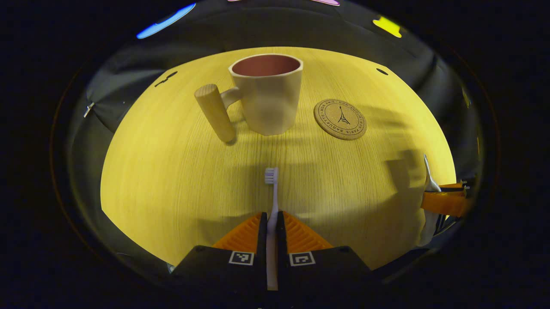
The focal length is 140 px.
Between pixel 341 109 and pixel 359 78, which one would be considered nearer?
pixel 341 109

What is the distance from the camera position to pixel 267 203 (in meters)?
0.15

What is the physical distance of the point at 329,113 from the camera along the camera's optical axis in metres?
0.20

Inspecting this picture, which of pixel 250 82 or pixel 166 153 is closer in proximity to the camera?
pixel 250 82

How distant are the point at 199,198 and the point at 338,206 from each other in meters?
0.17

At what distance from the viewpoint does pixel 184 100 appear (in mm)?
231

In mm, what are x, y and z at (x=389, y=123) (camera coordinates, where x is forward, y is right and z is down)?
(191, 225, -75)

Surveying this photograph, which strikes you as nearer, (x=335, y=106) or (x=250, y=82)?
(x=250, y=82)

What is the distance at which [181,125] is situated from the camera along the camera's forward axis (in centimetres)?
20.3

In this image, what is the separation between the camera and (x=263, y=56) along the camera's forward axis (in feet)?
0.41

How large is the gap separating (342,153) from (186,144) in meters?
0.23

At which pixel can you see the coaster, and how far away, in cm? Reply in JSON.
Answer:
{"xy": [340, 119], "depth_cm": 19.2}

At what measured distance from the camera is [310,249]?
0.07 metres

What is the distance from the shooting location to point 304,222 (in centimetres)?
13.8

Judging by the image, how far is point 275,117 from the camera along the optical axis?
6.02 inches

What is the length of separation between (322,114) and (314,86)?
0.09 metres

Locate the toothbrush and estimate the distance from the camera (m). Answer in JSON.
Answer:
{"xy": [274, 214], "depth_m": 0.138}

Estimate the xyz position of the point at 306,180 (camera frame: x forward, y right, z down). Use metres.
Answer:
(0.158, 0.038, 0.030)

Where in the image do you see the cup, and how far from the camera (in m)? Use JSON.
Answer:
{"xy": [267, 96], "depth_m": 0.121}

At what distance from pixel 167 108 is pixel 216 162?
223 millimetres
